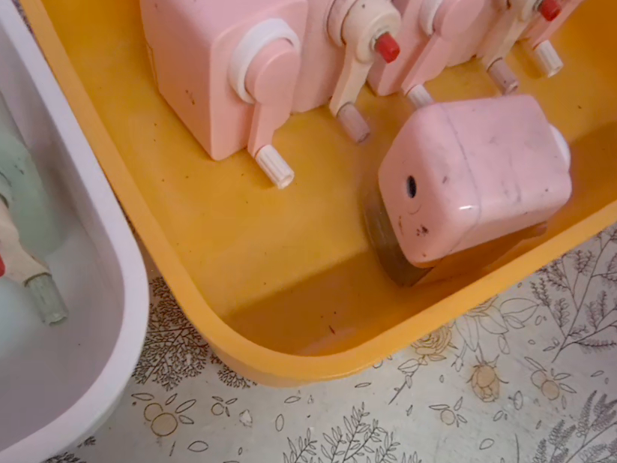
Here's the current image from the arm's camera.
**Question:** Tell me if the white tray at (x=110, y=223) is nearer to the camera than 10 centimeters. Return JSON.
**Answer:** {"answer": false}

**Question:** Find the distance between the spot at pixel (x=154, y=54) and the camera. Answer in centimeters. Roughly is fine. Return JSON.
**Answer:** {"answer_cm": 26}

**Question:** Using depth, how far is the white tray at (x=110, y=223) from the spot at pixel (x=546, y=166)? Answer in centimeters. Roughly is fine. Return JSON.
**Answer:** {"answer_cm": 17}

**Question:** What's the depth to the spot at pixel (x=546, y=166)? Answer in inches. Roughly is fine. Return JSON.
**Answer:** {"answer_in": 8}

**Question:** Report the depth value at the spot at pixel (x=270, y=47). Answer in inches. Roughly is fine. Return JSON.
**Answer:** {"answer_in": 9}

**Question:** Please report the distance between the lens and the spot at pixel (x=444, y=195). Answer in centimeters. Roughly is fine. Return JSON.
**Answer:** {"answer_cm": 21}

